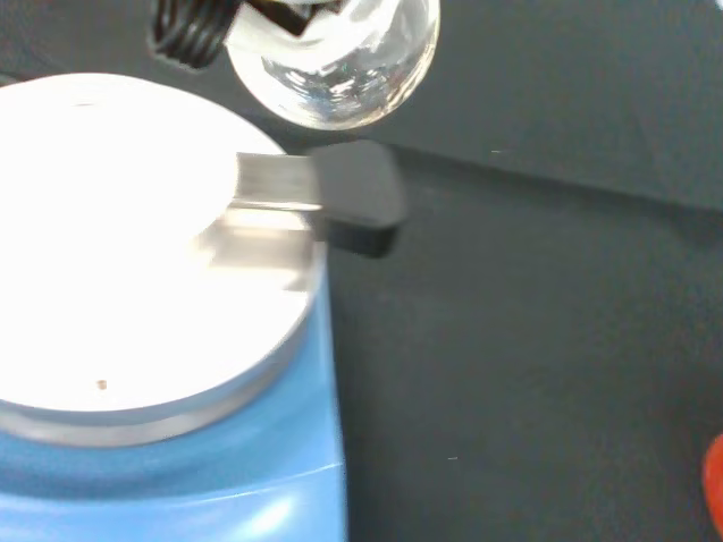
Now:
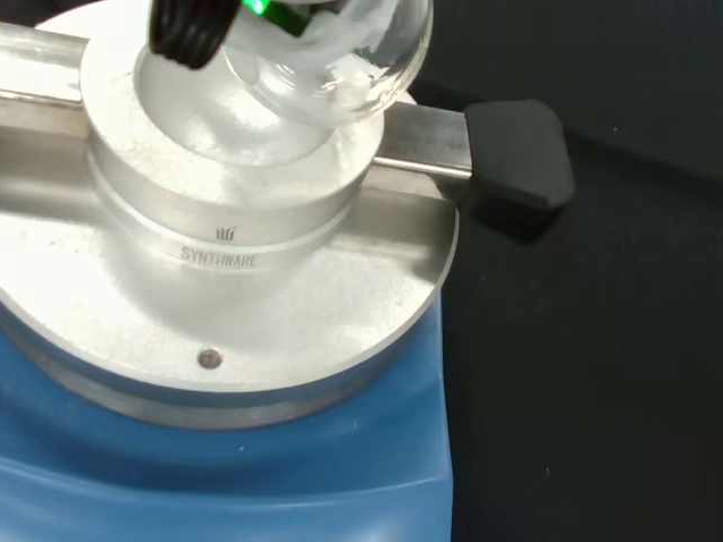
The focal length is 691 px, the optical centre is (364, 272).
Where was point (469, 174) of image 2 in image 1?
[318, 206]
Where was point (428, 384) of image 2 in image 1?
[319, 388]
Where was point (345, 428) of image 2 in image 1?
[245, 432]
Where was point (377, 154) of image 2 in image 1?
[234, 197]
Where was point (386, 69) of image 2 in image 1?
moved
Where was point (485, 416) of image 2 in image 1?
[393, 417]
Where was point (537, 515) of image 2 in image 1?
[445, 497]
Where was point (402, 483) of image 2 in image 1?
[296, 472]
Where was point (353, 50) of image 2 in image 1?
moved
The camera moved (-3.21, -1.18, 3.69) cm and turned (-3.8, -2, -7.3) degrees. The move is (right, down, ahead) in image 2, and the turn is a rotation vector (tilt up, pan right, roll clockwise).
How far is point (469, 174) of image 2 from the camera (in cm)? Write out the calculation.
Match in image 1: (318, 206)
Lens distortion: small
Without the rotation = (318, 206) rotated by (3.8, 2, 7.3) degrees = (354, 156)
Disparity in x = 354 - 469 = -115 px
Pixels from centre = 354 - 364 = -10 px
Depth = (focal length × move right - pixels from centre × move ahead) / disparity = (691 × (-3.21) - (-10) × 3.69) / (-115) = (-2218.11 - (-36.9)) / (-115) = -2181.21 / (-115) = 19.0 cm
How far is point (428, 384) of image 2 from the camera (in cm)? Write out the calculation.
Match in image 1: (319, 388)
Lens distortion: small
Without the rotation = (319, 388) rotated by (3.8, 2, 7.3) degrees = (332, 336)
Disparity in x = 332 - 428 = -96 px
Pixels from centre = 332 - 364 = -32 px
Depth = (focal length × move right - pixels from centre × move ahead) / disparity = (691 × (-3.21) - (-32) × 3.69) / (-96) = (-2218.11 - (-118.08)) / (-96) = -2100.03 / (-96) = 21.9 cm
